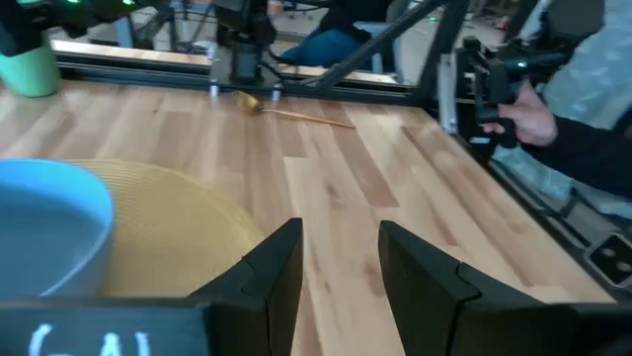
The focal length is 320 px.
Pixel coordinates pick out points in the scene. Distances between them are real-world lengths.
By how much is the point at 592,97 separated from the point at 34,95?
2582 millimetres

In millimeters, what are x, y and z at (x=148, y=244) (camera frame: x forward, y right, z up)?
(287, -154, -58)

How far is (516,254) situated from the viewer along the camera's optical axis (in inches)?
14.31

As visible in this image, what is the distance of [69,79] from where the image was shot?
51.8 centimetres

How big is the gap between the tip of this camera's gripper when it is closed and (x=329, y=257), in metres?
0.214

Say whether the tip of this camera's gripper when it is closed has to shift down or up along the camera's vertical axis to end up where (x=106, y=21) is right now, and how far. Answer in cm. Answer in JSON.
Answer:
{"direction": "up", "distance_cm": 20.3}

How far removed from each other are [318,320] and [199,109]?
0.393m

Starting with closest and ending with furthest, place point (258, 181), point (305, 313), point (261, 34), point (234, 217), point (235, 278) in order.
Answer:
point (235, 278)
point (305, 313)
point (234, 217)
point (258, 181)
point (261, 34)

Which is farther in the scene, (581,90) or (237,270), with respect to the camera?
(581,90)

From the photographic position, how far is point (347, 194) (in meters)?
0.402

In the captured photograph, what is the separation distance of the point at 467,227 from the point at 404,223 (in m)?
0.082

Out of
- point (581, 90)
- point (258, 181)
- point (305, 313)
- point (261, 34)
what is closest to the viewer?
point (305, 313)

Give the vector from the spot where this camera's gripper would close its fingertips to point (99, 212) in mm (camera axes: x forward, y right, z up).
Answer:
(133, -178, -5)

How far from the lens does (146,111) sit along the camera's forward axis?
480mm

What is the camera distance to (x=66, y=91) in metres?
0.486

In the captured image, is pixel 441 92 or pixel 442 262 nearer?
pixel 442 262

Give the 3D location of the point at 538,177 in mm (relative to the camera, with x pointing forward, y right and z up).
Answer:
(2400, 1666, 23)

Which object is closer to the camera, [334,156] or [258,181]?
[258,181]

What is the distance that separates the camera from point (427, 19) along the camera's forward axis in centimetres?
60.1

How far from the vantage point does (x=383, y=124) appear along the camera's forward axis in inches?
23.24

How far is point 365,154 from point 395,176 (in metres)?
0.061

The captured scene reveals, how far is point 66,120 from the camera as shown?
0.425 meters

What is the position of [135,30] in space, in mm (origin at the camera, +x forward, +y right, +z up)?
(1472, -851, 699)

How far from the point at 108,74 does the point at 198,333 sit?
24.98 inches

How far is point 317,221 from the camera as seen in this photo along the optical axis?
35.3 centimetres

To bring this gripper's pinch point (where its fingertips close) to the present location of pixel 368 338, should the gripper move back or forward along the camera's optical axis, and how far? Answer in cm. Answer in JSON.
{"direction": "forward", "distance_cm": 14.5}

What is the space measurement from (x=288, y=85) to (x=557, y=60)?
16.15 inches
